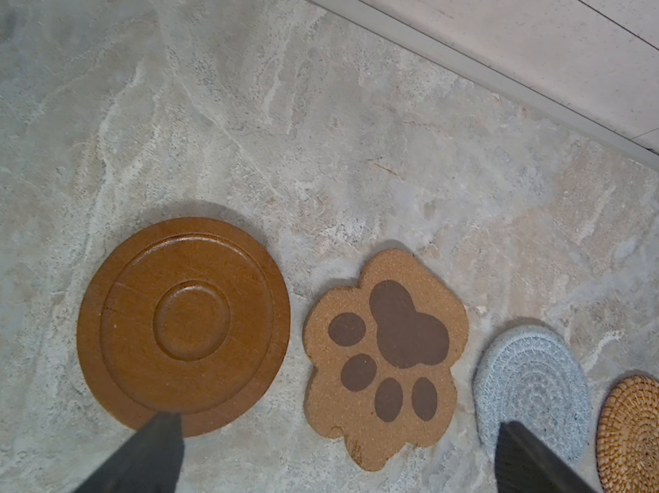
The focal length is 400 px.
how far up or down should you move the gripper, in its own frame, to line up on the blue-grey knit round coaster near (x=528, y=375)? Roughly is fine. 0.16 meters down.
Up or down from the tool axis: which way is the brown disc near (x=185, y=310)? Down.
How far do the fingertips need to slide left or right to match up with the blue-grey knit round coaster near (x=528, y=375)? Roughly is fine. 0.14 meters to the right.
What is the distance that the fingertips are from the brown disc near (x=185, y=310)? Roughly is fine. 0.16 meters.
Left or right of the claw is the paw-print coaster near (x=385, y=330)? Right.
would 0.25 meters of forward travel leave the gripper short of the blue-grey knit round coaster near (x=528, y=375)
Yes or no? No.
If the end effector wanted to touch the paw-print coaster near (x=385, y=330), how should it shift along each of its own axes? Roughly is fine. 0.03 meters to the right; 0.11 meters down; 0.14 meters forward.
